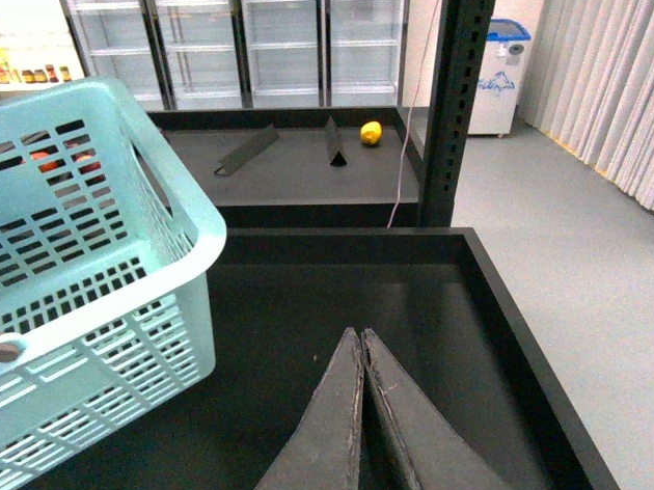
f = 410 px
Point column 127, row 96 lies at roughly 37.0cm from the camera.
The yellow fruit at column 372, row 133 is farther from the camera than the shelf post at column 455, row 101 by 64.9cm.
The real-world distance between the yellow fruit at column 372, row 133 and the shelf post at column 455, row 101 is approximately 66.3cm.
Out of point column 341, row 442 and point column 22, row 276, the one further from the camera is point column 22, row 276.
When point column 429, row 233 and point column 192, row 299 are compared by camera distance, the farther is point column 429, row 233.
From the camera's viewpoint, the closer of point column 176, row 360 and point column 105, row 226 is point column 176, row 360.
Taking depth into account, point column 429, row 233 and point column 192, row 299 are 57.6cm apart.
